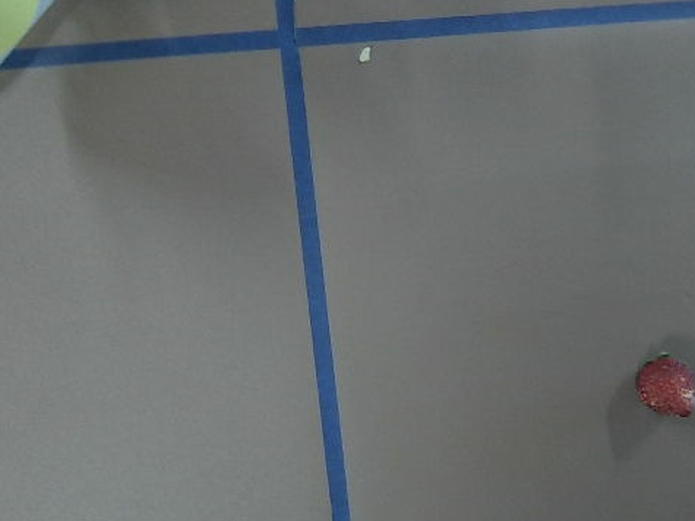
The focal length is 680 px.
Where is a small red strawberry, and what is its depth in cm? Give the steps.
Position in the image: (663, 379)
Edge pixels: (665, 354), (665, 414)
Apparent span = 414 - 354 = 60 px
Actual span ≈ 3.2 cm
Distance from the camera = focal length × actual span / apparent span = 680 × 3.2 / 60 = 36.3 cm
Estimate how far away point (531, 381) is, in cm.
37.8
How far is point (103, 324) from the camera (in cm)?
35.4
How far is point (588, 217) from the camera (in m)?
0.38
